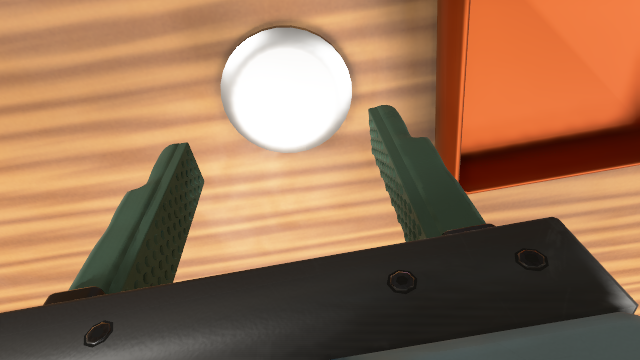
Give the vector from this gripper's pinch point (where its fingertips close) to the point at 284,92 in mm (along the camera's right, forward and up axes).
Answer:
(-3, 33, 30)

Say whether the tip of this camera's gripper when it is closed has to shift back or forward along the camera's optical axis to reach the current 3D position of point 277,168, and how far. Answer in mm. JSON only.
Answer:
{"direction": "forward", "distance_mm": 66}

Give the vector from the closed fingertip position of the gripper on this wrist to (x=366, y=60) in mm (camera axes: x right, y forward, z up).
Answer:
(38, 34, 46)

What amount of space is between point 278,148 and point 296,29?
2.46 inches

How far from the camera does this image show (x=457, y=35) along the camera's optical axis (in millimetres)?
153

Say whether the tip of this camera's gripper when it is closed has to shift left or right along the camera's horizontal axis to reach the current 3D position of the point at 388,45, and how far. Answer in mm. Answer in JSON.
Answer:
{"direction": "right", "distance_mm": 49}

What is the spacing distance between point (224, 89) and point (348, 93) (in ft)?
0.202

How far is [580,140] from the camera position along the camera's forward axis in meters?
0.214

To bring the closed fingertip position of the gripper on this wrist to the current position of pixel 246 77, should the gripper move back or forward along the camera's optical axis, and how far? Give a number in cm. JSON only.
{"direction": "forward", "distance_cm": 2.8}

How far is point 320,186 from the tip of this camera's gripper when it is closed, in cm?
7.9

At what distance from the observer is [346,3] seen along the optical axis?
6.70 inches

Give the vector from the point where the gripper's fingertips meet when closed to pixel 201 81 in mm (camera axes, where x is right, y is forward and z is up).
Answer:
(-44, 34, 35)

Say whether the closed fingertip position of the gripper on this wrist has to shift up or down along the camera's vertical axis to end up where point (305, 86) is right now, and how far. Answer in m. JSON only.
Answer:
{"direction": "up", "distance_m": 0.032}

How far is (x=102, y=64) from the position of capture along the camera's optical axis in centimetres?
17.7

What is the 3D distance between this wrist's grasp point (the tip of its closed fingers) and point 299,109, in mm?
45

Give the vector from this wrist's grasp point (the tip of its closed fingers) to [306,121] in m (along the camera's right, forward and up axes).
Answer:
(0.008, 0.043, 0.017)

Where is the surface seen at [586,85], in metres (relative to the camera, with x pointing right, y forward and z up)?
(0.142, 0.198, 0.050)

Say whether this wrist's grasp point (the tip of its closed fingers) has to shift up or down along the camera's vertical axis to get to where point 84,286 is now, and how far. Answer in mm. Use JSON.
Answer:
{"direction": "down", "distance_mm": 39}

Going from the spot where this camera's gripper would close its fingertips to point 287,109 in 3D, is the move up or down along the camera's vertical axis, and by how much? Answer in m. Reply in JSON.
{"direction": "up", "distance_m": 0.022}

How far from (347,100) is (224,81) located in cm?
6.2
